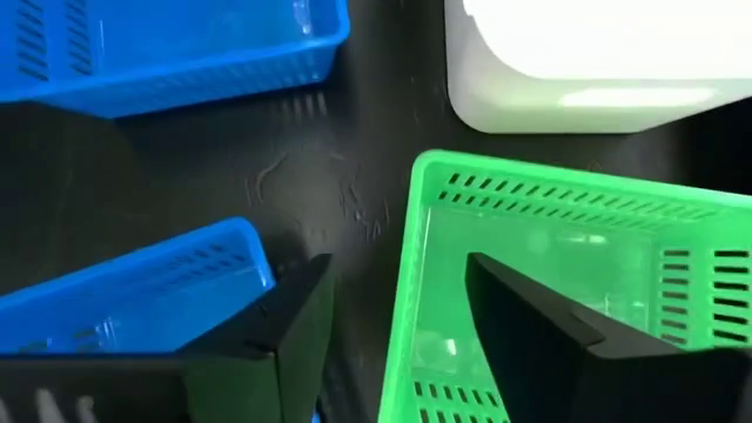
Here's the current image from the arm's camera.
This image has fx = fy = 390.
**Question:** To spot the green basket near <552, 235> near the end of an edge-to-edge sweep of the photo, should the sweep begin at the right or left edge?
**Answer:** left

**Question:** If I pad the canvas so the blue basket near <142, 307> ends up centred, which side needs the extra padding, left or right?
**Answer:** left

